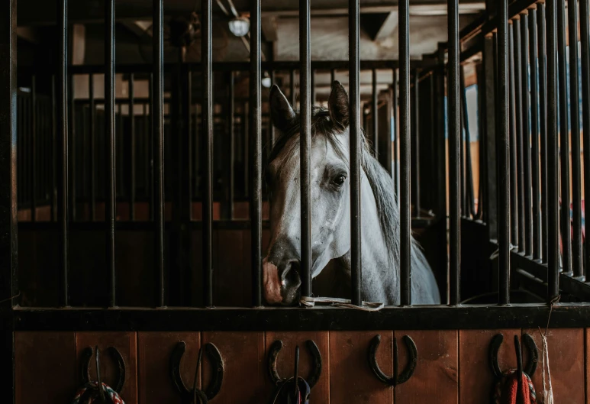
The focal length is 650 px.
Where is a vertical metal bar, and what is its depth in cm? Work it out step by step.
Pixel: (543, 127)
Endpoints: (541, 3), (543, 262)
Apparent span = √((543 − 541)² + (262 − 3)²) = 259 px
True span ≈ 91.0 cm
Depth = focal length × true span / apparent span = 650 × 91.0 / 259 = 228.4 cm
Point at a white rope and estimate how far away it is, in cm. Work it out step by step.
Pixel: (341, 303)
Endpoints: (299, 299), (384, 306)
Apparent span = √((384 − 299)² + (306 − 299)²) = 85 px
True span ≈ 22.4 cm
Depth = focal length × true span / apparent span = 650 × 22.4 / 85 = 171.3 cm
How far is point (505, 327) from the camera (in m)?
1.693
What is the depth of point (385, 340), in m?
1.696
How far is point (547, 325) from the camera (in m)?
1.688
